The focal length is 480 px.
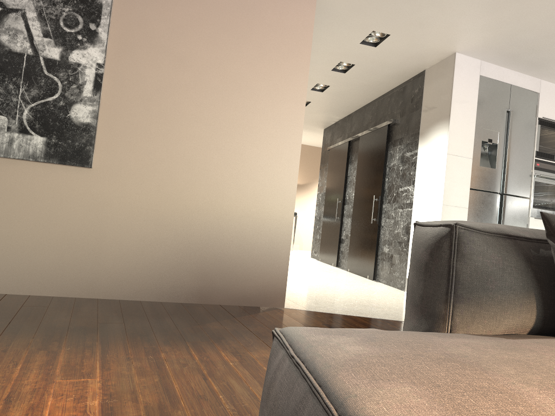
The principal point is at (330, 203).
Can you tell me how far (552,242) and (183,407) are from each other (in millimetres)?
1238

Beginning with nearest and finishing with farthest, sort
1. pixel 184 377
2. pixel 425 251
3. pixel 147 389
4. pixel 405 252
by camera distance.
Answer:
pixel 425 251 < pixel 147 389 < pixel 184 377 < pixel 405 252

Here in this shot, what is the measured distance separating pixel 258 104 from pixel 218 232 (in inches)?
38.2

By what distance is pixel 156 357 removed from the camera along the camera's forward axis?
6.70 feet

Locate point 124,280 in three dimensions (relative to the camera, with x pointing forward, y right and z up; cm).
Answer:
(321, -138, -52)

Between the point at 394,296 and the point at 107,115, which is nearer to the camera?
the point at 107,115

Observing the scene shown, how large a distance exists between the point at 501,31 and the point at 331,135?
15.5ft

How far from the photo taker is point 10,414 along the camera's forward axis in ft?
4.52

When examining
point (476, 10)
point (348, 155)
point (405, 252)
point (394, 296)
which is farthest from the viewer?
point (348, 155)

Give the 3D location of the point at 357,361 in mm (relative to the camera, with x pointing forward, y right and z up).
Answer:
(831, 49, -276)

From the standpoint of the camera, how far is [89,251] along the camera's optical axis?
3153 millimetres

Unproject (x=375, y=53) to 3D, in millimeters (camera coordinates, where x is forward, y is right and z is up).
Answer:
(5051, 488, 1583)

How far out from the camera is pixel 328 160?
343 inches

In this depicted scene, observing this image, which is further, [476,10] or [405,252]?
[405,252]

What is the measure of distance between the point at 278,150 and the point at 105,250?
4.48 ft

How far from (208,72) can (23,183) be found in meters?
1.41

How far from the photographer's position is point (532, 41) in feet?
14.3

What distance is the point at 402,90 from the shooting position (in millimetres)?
5902

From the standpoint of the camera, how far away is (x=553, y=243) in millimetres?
1259

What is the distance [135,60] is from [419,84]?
3.26 metres

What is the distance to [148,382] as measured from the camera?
1.74 metres

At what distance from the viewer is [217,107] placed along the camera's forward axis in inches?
134

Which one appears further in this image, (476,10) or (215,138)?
(476,10)
